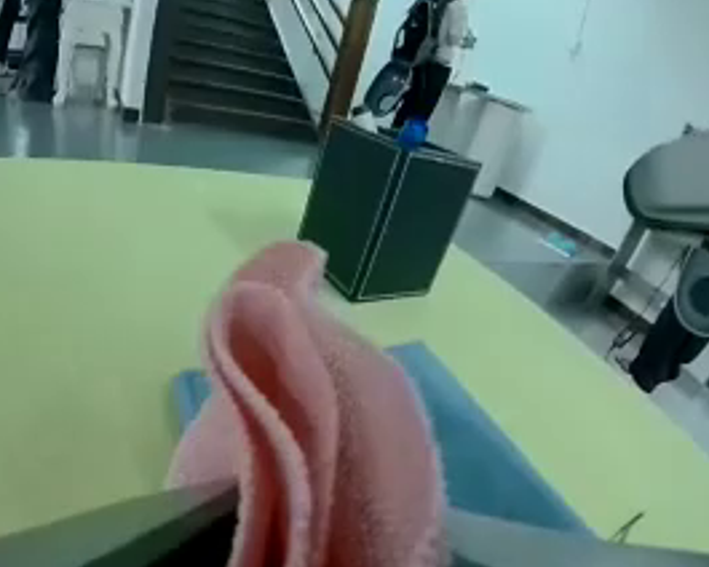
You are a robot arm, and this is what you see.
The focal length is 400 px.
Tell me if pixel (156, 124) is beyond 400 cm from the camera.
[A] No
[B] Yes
[A] No
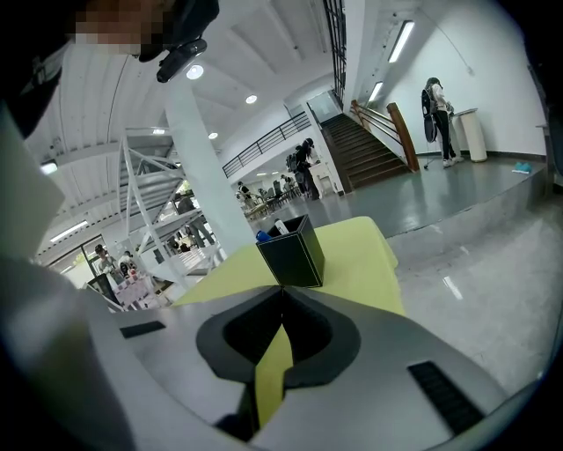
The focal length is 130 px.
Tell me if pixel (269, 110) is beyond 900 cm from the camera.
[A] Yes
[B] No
[B] No
